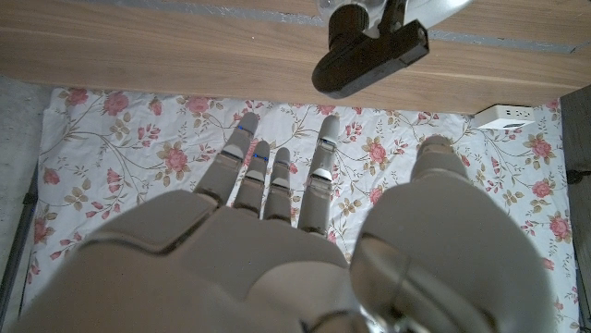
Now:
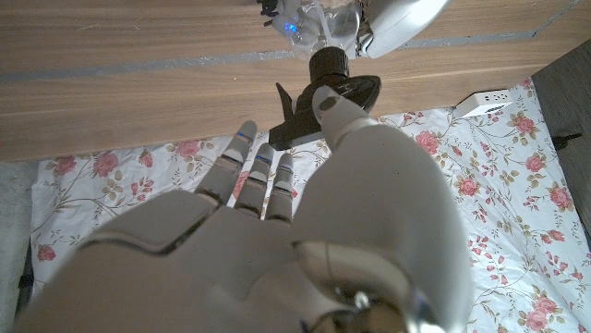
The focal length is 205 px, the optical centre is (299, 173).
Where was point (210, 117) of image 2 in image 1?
[223, 76]
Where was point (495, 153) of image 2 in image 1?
[504, 170]
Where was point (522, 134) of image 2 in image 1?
[536, 157]
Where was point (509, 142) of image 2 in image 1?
[521, 163]
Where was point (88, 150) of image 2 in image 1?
[100, 86]
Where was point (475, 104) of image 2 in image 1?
[494, 117]
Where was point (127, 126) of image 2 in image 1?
[141, 68]
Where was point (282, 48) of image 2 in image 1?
[305, 13]
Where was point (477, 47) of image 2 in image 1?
[509, 53]
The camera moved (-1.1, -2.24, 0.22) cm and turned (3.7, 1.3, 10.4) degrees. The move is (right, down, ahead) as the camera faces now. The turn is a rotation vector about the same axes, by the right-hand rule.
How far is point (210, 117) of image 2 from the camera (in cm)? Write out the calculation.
Match in image 1: (223, 76)
Lens distortion: small, but non-square pixels can throw off triangulation
Depth by eye ~ 49.8 cm
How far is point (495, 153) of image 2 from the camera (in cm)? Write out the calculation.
Match in image 1: (504, 170)
Lens distortion: small
Without the rotation = (504, 170) rotated by (-3.7, -1.3, -10.4) degrees = (491, 147)
Parallax in y = 147 - 153 = -6 px, too small to triangulate
Depth by eye ~ 71.4 cm
